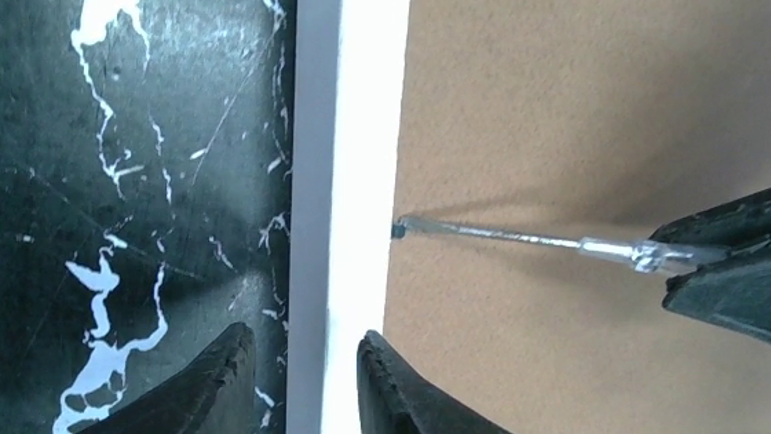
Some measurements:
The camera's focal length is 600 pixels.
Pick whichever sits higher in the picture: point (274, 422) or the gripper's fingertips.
the gripper's fingertips
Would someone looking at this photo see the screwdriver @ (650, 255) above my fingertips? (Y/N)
Y
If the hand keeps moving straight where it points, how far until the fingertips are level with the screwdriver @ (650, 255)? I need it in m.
0.026 metres
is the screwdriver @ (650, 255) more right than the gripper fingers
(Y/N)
Y
